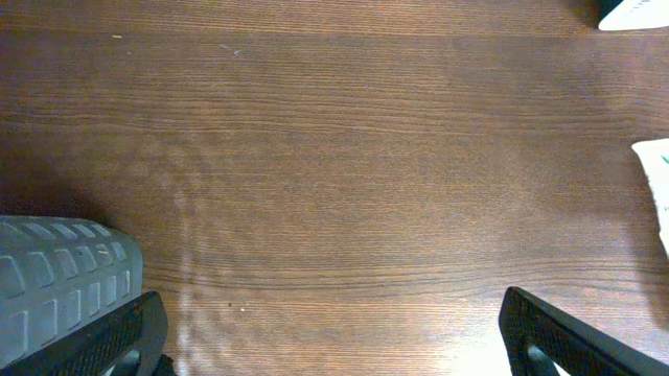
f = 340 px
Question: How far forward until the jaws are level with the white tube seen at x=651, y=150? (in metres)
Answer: about 0.269 metres

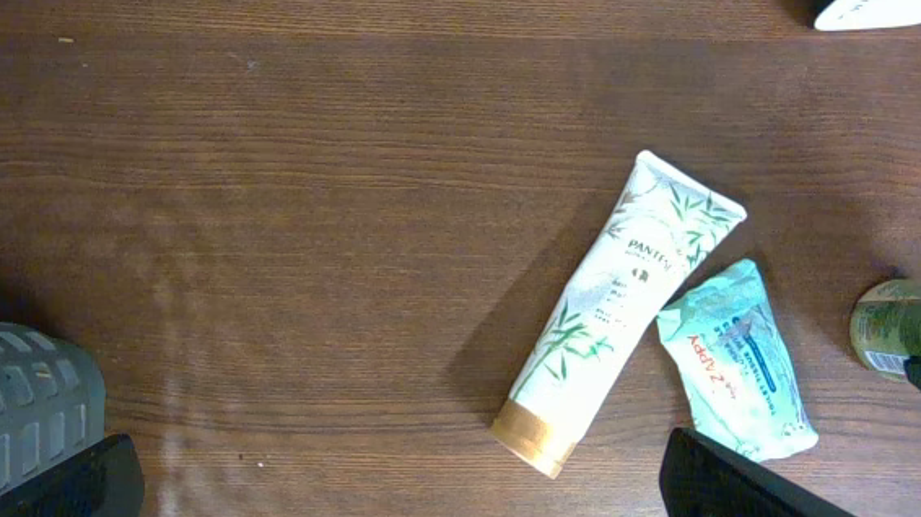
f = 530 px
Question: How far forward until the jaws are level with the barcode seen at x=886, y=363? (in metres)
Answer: about 0.203 metres

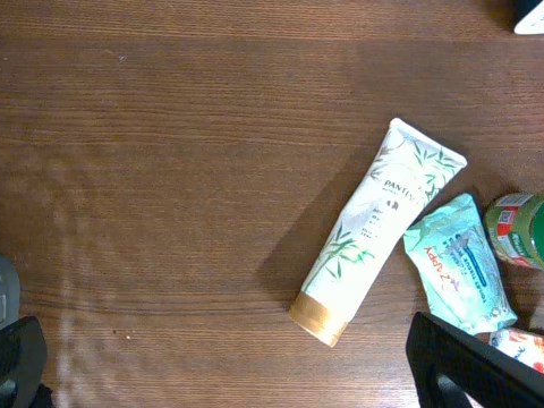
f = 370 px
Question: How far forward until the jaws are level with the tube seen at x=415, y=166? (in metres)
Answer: about 0.242 metres

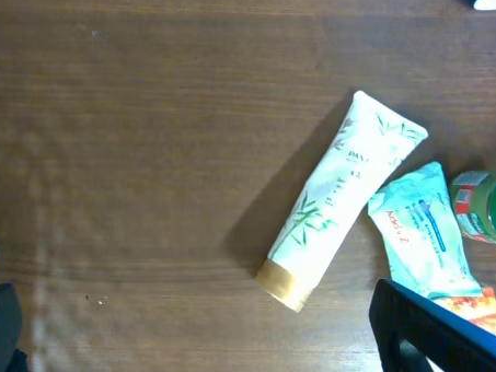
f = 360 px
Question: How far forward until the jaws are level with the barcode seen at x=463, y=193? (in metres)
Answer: about 0.214 metres

